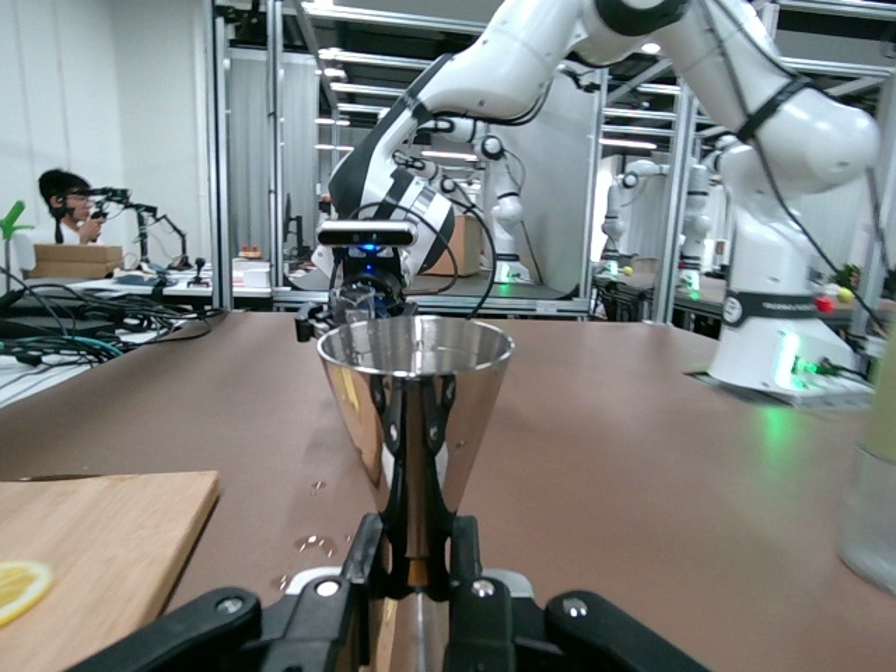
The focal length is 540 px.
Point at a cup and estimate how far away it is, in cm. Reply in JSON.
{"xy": [870, 528], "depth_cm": 35.2}
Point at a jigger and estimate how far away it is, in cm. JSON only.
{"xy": [415, 381], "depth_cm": 11.3}
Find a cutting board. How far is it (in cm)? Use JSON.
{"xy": [114, 535], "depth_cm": 33.5}
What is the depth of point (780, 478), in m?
0.512
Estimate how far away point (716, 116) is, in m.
0.761
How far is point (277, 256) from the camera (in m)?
2.044
